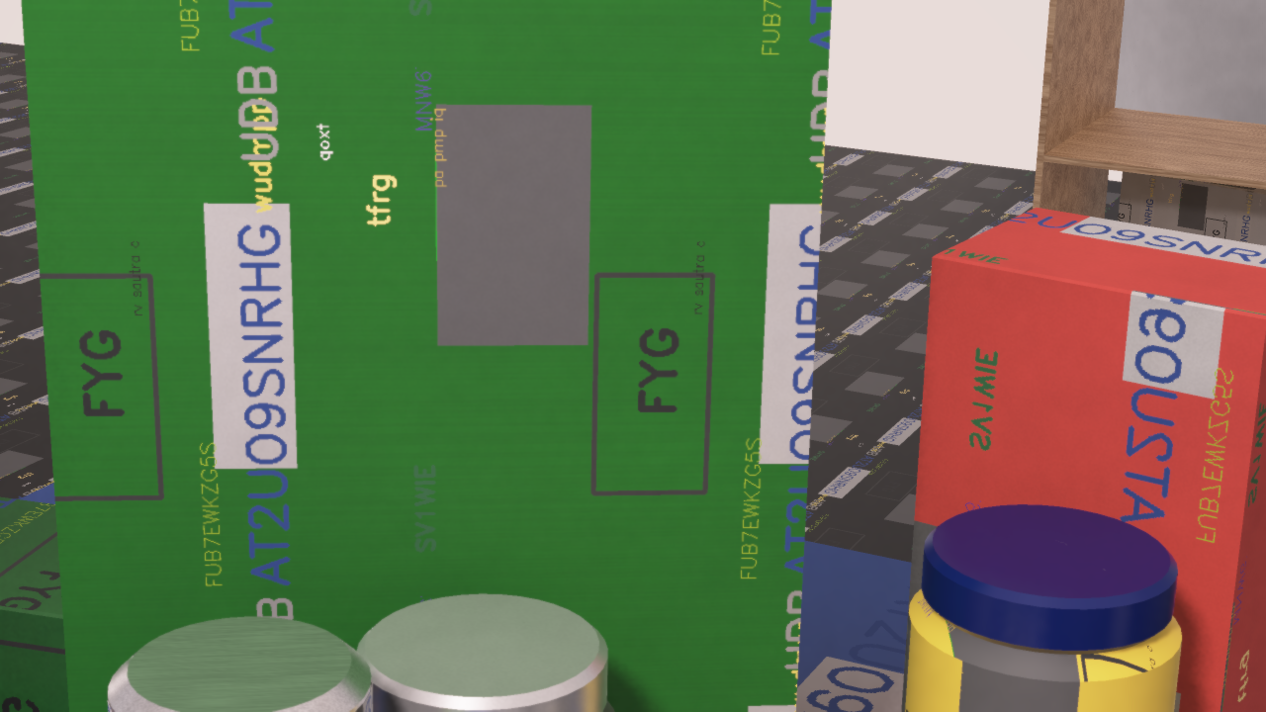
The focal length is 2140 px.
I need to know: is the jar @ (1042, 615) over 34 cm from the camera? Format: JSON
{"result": true}
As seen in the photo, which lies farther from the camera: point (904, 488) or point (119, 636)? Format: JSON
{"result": "point (904, 488)"}
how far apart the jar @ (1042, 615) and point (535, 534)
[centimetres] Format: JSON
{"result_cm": 12.5}
